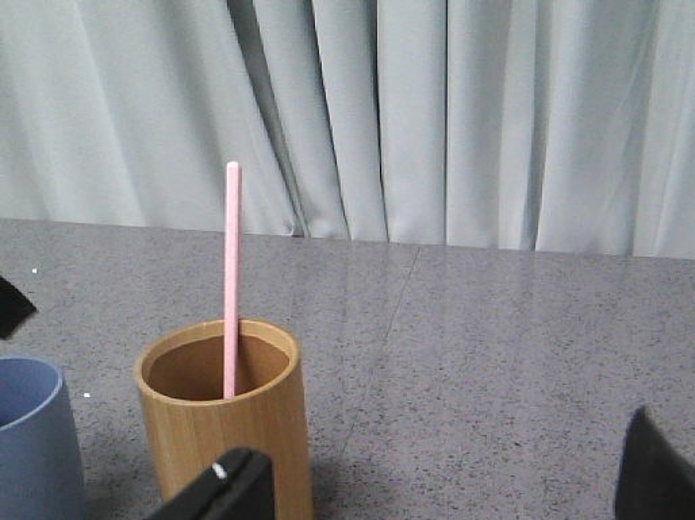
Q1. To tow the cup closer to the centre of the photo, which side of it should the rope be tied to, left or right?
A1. right

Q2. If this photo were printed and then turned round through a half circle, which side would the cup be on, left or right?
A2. right

